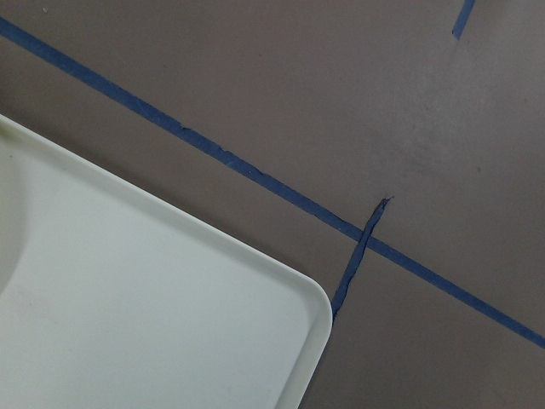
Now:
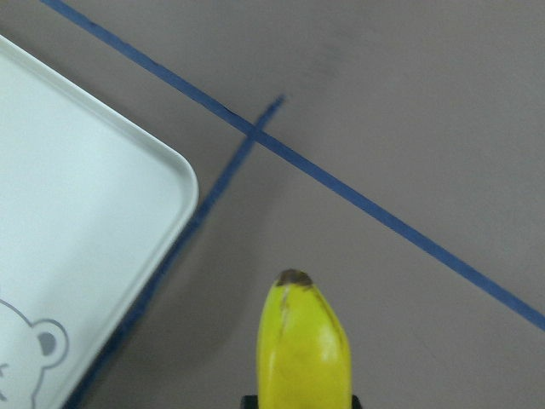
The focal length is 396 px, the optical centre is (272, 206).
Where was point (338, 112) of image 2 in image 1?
[432, 210]
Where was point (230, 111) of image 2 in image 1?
[341, 219]
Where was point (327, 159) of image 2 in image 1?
[428, 257]
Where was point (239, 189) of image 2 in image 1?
[359, 299]
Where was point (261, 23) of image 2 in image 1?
[358, 121]
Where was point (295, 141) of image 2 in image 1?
[401, 243]
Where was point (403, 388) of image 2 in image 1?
out of view
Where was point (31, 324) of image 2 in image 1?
out of view
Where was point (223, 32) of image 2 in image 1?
[323, 132]
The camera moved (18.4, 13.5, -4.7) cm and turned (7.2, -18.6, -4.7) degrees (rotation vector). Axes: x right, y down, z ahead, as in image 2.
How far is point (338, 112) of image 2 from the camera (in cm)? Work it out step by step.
Same point in image 1: (432, 210)
Lens distortion: small
Corrected for the turn = (432, 210) rotated by (-7.2, 18.6, 4.7) degrees = (612, 289)
Shift in x = 612 − 338 = 274 px
Pixels from centre = 612 − 272 = 340 px
Depth = (focal length × move right − pixels from centre × move ahead) / shift = (396 × 18.4 − 340 × (-4.7)) / 274 = (7286.4 − (-1598)) / 274 = 8884.4 / 274 = 32.4 cm
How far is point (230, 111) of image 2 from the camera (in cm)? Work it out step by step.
Same point in image 1: (341, 219)
Lens distortion: small
Corrected for the turn = (341, 219) rotated by (-7.2, 18.6, 4.7) degrees = (485, 287)
Shift in x = 485 − 230 = 255 px
Pixels from centre = 485 − 272 = 213 px
Depth = (focal length × move right − pixels from centre × move ahead) / shift = (396 × 18.4 − 213 × (-4.7)) / 255 = (7286.4 − (-1001.1)) / 255 = 8287.5 / 255 = 32.5 cm
